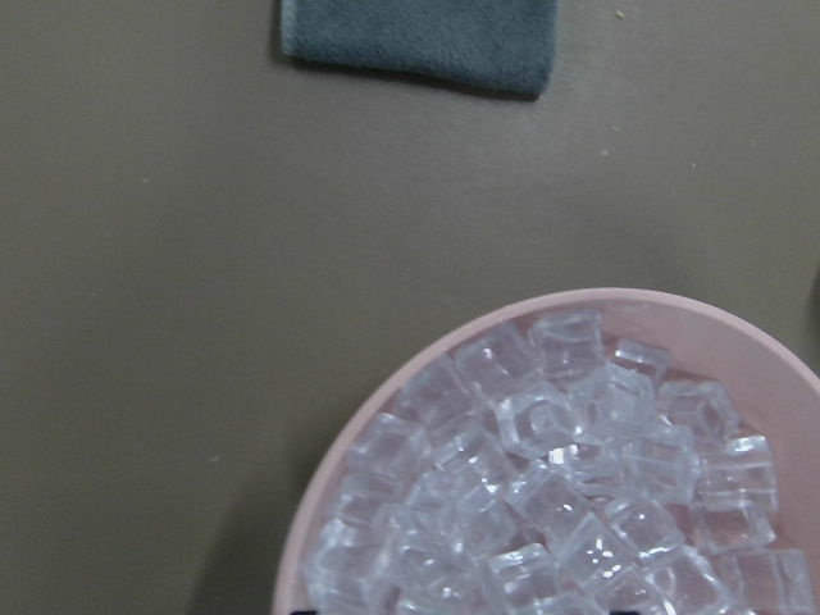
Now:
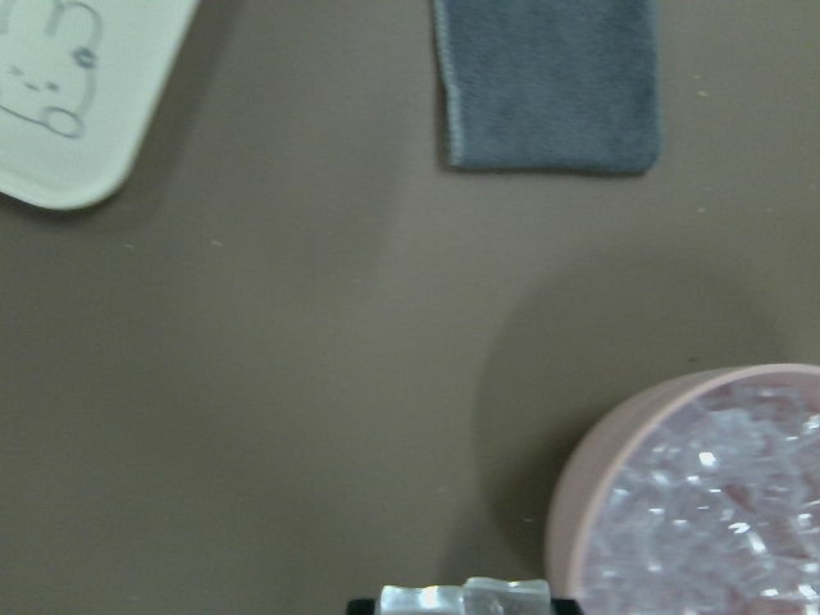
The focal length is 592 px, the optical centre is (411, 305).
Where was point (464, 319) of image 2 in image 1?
[285, 245]
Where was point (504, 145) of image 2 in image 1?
[348, 32]
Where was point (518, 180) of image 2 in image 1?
[372, 84]
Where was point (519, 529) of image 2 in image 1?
hidden
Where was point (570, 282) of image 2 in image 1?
[427, 218]
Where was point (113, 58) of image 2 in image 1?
out of view
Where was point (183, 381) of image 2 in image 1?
out of view
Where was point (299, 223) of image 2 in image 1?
[85, 100]
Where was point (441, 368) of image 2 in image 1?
[248, 302]
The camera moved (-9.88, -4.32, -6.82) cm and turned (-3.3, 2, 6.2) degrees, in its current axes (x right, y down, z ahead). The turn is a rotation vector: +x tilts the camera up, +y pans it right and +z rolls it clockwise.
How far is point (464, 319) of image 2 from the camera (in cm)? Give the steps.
In image 1: (285, 245)
Lens distortion: small
Corrected for the turn = (285, 245) rotated by (3.3, -2, -6.2) degrees = (255, 225)
Disparity in x = 255 - 464 = -209 px
Pixels from centre = 255 - 411 = -156 px
Depth = (focal length * move right - pixels from centre * move ahead) / disparity = (592 * (-9.88) - (-156) * (-6.82)) / (-209) = (-5848.96 - 1063.92) / (-209) = -6912.88 / (-209) = 33.1 cm
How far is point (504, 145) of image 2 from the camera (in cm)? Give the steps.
In image 1: (348, 32)
Lens distortion: small
Corrected for the turn = (348, 32) rotated by (3.3, -2, -6.2) degrees = (293, -2)
Disparity in x = 293 - 504 = -211 px
Pixels from centre = 293 - 411 = -118 px
Depth = (focal length * move right - pixels from centre * move ahead) / disparity = (592 * (-9.88) - (-118) * (-6.82)) / (-211) = (-5848.96 - 804.76) / (-211) = -6653.72 / (-211) = 31.5 cm
